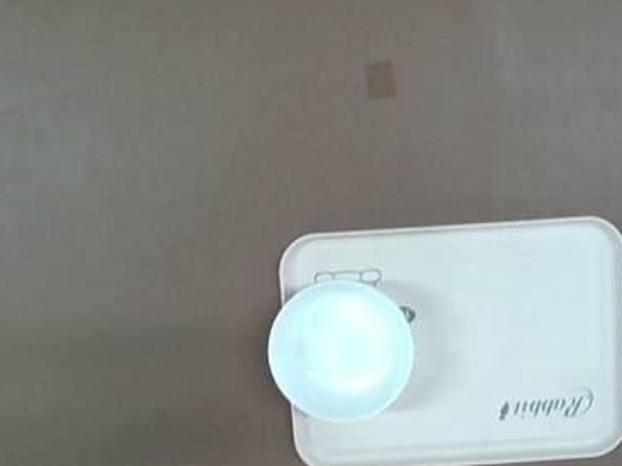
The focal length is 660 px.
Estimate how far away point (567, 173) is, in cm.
57.6
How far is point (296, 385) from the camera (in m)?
0.559
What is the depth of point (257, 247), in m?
0.585
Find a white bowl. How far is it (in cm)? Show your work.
Location: (340, 346)
Opposite edges: (269, 351), (413, 351)
Span in pixels = 413 - 269 = 144 px
Real span ≈ 12.0 cm
Distance = focal length · real span / span in pixels = 660 · 12.0 / 144 = 55.0 cm
